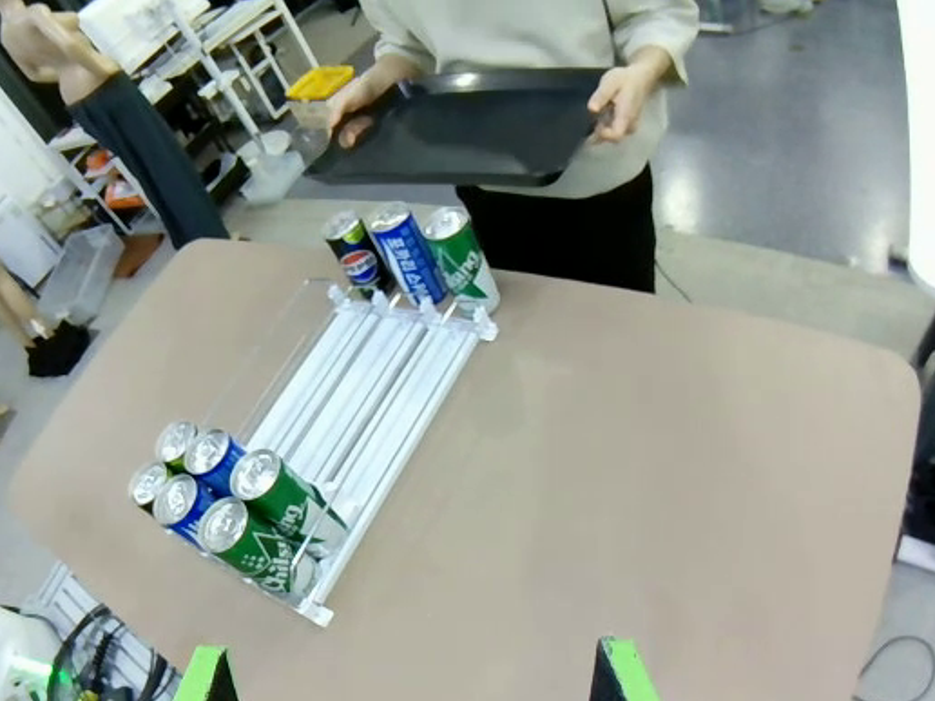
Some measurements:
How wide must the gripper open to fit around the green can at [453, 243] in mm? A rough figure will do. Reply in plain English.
The width of the green can at [453, 243] is 50 mm.

